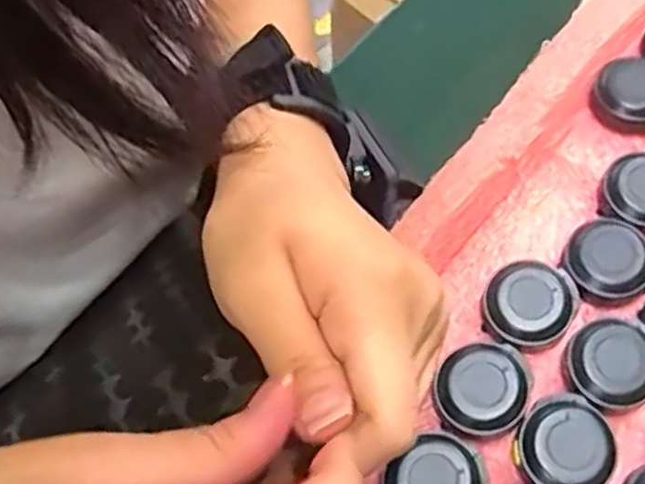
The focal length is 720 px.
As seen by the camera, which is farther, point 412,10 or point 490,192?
point 412,10

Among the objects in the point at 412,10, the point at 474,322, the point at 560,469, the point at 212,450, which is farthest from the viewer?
the point at 412,10

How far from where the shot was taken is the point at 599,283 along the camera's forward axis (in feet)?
0.743

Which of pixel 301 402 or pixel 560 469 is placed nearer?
pixel 301 402

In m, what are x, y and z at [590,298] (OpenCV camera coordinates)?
(0.089, 0.019, 0.229)

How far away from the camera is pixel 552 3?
15.58 inches

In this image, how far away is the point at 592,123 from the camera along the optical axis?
10.46 inches

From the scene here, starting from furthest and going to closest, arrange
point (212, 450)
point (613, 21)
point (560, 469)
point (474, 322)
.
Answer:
point (613, 21) > point (474, 322) > point (560, 469) > point (212, 450)

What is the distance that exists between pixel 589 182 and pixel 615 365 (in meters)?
0.075

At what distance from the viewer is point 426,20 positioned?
1.357 ft

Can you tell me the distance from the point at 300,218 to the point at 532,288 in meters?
0.082

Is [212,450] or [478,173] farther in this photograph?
[478,173]

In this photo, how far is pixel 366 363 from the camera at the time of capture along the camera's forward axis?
176mm

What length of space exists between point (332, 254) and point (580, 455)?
0.094 metres

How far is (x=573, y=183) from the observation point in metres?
0.256

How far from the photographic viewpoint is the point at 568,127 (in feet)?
0.868

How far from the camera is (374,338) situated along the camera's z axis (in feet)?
0.579

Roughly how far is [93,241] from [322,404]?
0.477 feet

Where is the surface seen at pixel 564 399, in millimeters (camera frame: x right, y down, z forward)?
(74, 48, 211)

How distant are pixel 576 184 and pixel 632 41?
0.070 m

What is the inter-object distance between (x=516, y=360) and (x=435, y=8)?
25.9 cm

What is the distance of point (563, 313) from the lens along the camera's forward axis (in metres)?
0.223

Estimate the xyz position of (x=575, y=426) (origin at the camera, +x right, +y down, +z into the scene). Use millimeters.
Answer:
(75, 54, 204)
